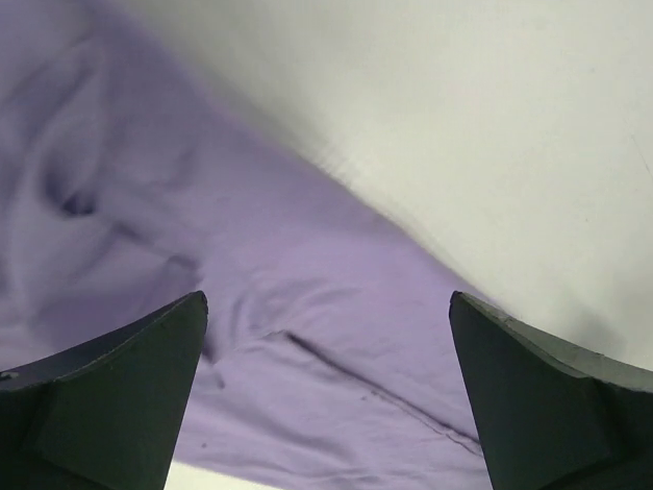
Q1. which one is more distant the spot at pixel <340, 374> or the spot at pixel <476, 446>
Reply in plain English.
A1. The spot at pixel <476, 446> is the farther one.

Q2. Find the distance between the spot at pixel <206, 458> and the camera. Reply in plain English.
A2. I'd estimate 30.1 cm.

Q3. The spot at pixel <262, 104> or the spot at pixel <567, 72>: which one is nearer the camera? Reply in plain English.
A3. The spot at pixel <262, 104> is the nearer one.

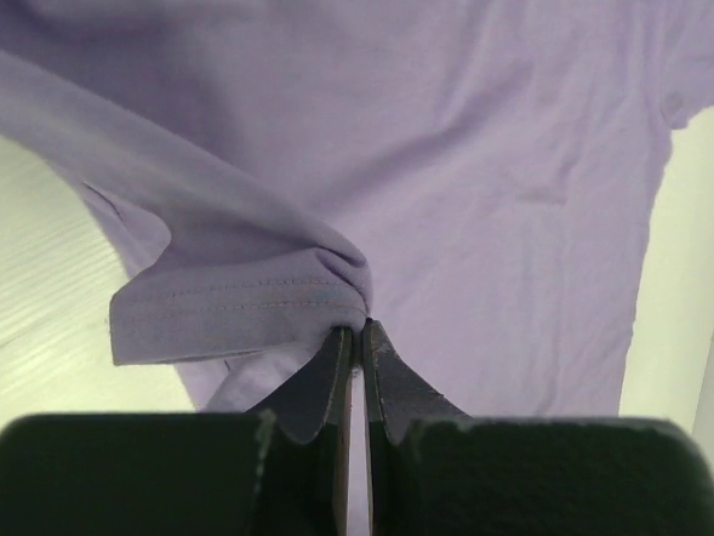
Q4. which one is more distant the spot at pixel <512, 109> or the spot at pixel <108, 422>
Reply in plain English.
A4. The spot at pixel <512, 109> is the farther one.

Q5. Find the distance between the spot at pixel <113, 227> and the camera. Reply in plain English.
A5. I'd estimate 20.6 cm.

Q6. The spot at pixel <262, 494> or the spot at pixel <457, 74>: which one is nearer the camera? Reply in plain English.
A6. The spot at pixel <262, 494> is the nearer one.

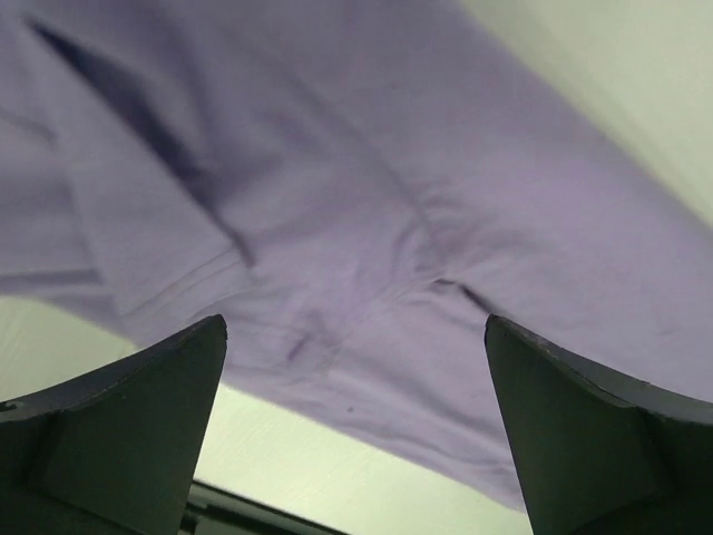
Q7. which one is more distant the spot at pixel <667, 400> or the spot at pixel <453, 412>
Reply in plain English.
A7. The spot at pixel <453, 412> is the farther one.

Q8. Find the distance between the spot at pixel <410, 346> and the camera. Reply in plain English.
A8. I'd estimate 25.3 cm.

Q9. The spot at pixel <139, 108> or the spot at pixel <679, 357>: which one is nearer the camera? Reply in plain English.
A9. The spot at pixel <139, 108> is the nearer one.

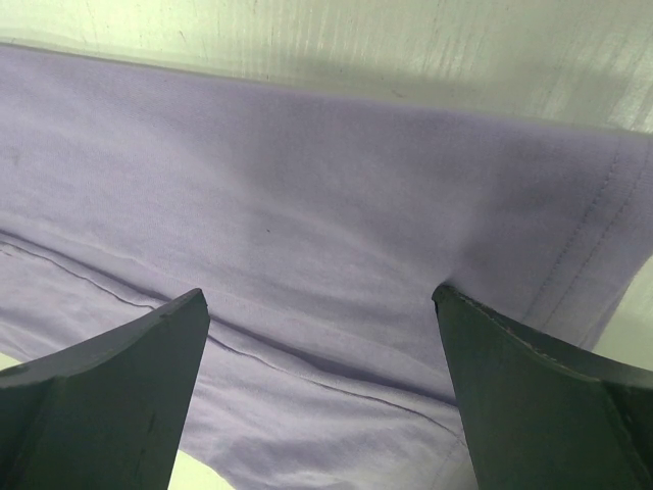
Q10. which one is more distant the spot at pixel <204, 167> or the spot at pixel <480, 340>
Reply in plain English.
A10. The spot at pixel <204, 167> is the farther one.

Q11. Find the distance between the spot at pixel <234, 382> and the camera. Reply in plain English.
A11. I'd estimate 22.5 cm.

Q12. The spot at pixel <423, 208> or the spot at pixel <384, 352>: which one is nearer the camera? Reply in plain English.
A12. The spot at pixel <423, 208> is the nearer one.

